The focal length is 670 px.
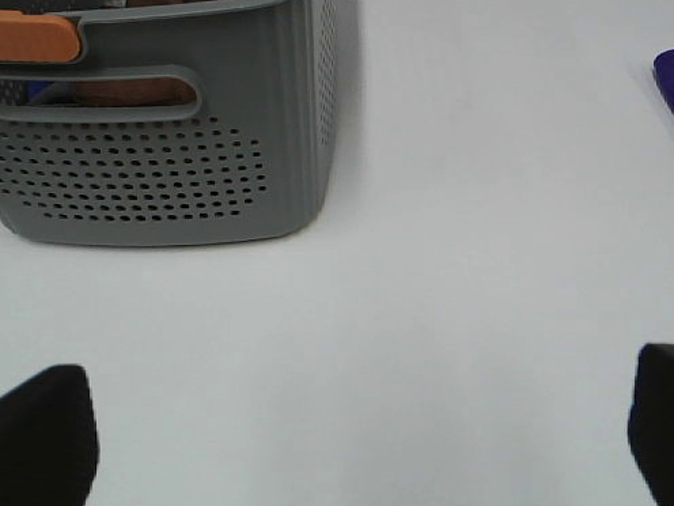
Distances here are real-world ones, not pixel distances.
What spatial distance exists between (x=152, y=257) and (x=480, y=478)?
0.246m

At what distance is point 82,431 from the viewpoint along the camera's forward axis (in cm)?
11.8

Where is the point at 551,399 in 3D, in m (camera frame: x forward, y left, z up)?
(0.379, -0.120, -0.082)

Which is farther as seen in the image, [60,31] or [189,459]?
[189,459]

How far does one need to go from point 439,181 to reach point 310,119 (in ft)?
0.459

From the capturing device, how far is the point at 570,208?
1.530 ft

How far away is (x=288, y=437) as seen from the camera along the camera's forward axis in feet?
1.212

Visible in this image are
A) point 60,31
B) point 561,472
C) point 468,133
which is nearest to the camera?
point 60,31

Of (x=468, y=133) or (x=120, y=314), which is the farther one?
(x=468, y=133)

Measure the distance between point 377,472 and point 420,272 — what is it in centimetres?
13.2

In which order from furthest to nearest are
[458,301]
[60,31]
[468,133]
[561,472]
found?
[468,133] > [458,301] > [561,472] > [60,31]

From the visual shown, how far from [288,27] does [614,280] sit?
260 millimetres

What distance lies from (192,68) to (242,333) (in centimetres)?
16.1

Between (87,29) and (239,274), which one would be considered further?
(239,274)

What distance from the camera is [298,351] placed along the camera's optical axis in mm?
401

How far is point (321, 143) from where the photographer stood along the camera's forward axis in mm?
425

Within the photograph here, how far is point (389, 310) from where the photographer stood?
41.7 cm

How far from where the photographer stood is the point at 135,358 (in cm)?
40.1

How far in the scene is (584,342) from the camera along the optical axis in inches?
15.79

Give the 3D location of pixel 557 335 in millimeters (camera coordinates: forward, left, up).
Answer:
(404, -133, -49)

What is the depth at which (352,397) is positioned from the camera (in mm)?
383

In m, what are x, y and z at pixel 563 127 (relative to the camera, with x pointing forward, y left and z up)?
(0.519, -0.177, 0.099)

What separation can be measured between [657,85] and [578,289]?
0.236m
